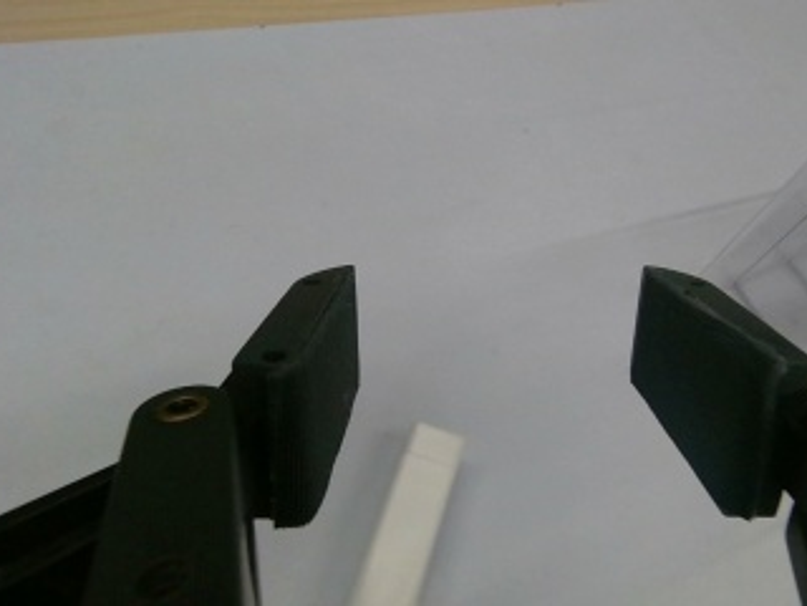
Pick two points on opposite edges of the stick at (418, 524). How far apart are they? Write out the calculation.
Actual span ≈ 1.9 cm
Edge pixels: (384, 512), (438, 531)
Apparent span = √((438 - 384)² + (531 - 512)²) = 57 px
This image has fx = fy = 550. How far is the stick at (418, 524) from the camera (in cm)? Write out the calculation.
Distance from the camera = focal length · actual span / apparent span = 550 · 1.9 / 57 = 18.3 cm
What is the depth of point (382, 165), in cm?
27.2
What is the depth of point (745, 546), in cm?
21.1
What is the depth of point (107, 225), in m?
0.226
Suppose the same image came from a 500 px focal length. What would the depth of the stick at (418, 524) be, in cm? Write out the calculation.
Distance from the camera = focal length · actual span / apparent span = 500 · 1.9 / 57 = 16.7 cm
